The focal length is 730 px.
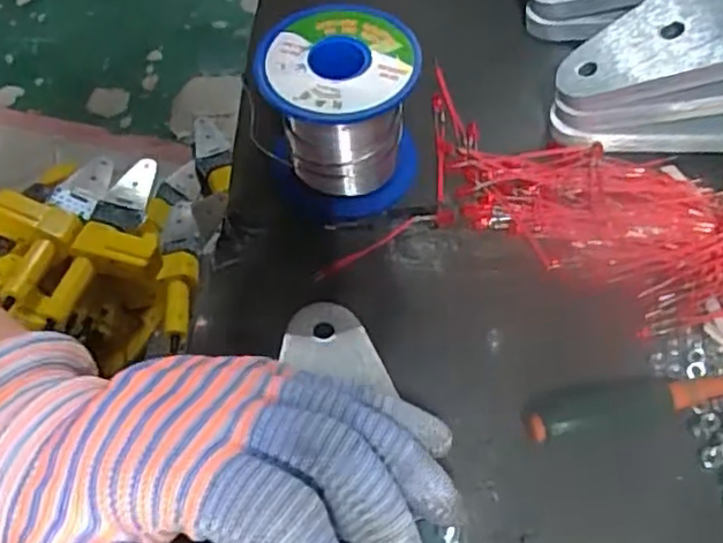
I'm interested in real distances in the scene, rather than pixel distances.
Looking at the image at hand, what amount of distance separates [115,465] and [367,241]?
15.4cm

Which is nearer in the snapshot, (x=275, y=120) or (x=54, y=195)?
(x=275, y=120)

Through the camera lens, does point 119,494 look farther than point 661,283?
No

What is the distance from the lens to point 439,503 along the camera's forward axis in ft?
0.712

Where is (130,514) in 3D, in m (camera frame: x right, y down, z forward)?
(-0.061, 0.064, 0.192)

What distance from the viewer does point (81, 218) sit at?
3.305 ft

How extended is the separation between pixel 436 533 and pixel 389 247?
128 mm

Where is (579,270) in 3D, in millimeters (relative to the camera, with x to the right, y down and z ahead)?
(90, 0, 301)

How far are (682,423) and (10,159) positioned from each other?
4.897ft

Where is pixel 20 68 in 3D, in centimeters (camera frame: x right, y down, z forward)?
(-73.5, -43.7, 158.8)

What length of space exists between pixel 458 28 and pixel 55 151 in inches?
47.12

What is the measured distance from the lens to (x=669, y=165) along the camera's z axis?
13.16 inches

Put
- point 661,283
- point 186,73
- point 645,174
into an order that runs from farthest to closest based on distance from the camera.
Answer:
point 186,73, point 645,174, point 661,283

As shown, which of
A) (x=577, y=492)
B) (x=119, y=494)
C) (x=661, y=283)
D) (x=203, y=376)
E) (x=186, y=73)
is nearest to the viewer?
(x=119, y=494)

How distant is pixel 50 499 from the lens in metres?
0.198

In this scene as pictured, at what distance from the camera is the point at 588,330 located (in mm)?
286

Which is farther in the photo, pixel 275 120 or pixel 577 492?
pixel 275 120

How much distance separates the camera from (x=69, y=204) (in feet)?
3.491

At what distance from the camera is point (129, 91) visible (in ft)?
4.985

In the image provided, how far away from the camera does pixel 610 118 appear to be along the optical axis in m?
0.325

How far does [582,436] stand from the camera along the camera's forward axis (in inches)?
10.43

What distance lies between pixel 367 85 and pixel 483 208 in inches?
3.08

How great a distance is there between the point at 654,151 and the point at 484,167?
0.078m
